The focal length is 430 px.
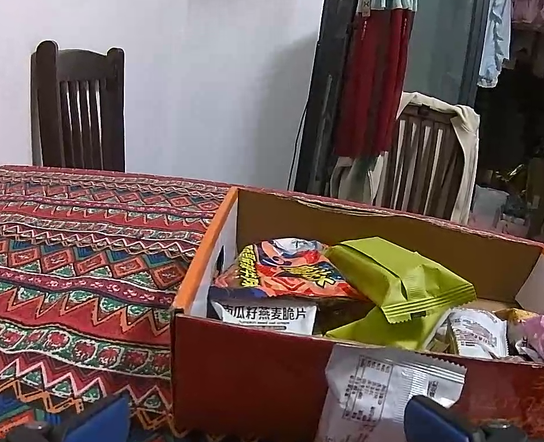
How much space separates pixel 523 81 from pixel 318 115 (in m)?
2.516

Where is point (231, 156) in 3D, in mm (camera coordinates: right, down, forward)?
(-180, -291, 1917)

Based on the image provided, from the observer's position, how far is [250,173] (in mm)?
1950

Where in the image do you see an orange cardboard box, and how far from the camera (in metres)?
[251,387], 0.183 metres

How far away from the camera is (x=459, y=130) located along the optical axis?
5.109 feet

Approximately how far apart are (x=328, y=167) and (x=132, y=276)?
55.32 inches

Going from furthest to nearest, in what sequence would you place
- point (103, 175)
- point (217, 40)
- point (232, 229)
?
point (217, 40) > point (103, 175) > point (232, 229)

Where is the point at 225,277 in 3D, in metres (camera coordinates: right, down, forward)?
(-0.028, 0.035, 0.264)

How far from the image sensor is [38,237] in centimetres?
39.5

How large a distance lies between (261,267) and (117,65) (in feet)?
3.195

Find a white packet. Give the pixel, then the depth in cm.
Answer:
[367,427], 16.2 cm

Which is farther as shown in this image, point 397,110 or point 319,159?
point 319,159

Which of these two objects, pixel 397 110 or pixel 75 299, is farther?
pixel 397 110

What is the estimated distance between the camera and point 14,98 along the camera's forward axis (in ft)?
2.234

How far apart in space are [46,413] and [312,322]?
156 millimetres

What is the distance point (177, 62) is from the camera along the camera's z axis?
5.655 feet

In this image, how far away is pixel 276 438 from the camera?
19.6 centimetres

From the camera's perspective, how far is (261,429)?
0.193m

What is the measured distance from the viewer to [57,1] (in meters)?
0.740
